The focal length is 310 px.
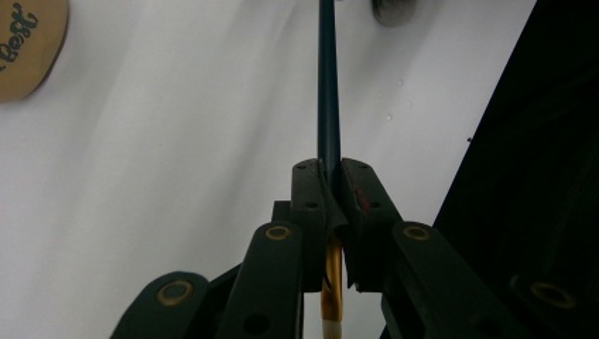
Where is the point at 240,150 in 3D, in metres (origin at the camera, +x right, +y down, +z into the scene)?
(-0.037, -0.012, 0.190)

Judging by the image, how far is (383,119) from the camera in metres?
0.19

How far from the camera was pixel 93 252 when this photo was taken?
191 millimetres

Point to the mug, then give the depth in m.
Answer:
(27,43), 0.154 m

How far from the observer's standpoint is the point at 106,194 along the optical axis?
0.19 m

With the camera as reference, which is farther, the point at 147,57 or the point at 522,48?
the point at 522,48

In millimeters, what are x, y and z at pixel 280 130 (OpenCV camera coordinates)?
(-12, -24, 190)

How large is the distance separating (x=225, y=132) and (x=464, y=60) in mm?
156

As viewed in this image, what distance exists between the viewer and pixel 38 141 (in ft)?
0.60

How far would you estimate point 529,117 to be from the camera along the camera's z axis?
0.783 ft

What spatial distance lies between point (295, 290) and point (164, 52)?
0.579ft

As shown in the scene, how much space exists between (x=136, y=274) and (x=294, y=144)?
13.0 centimetres

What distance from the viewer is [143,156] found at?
0.19 m

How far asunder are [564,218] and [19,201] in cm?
36.7

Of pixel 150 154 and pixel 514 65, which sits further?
pixel 514 65

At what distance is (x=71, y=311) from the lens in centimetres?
19.4

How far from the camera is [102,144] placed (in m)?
0.19
